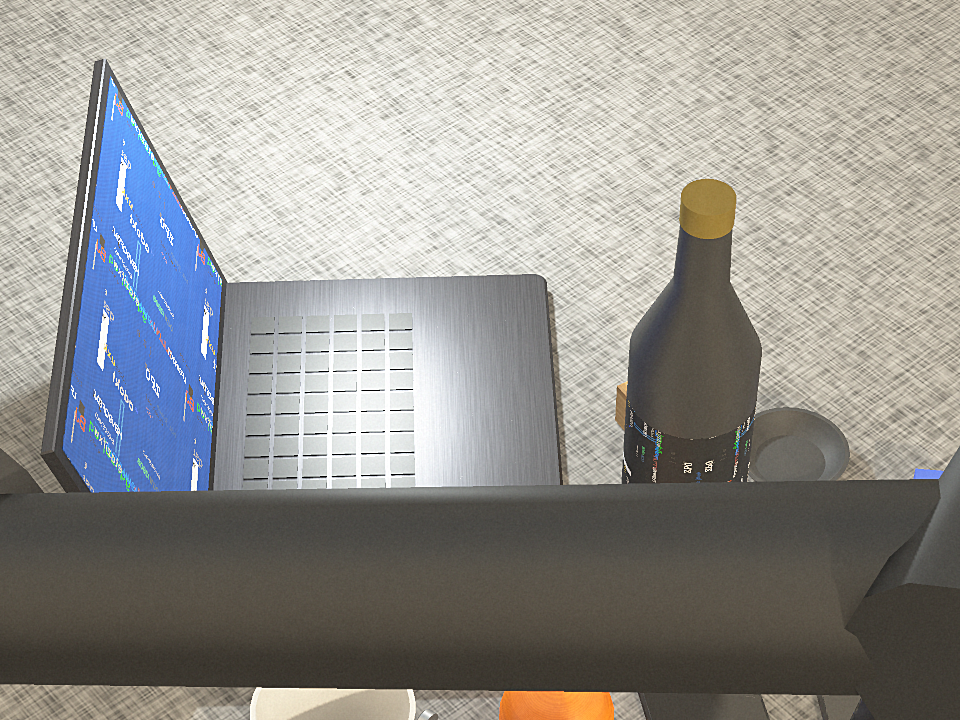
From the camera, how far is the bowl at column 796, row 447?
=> About 4.9ft.
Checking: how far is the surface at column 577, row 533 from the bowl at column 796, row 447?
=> About 2.6ft.
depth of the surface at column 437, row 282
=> About 5.2ft.
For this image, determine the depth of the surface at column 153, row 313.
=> About 4.7ft.
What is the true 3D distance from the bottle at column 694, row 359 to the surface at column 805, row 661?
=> About 1.8ft.
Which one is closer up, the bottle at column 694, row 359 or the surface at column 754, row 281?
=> The bottle at column 694, row 359.
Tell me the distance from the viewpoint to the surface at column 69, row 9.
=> About 6.0ft.
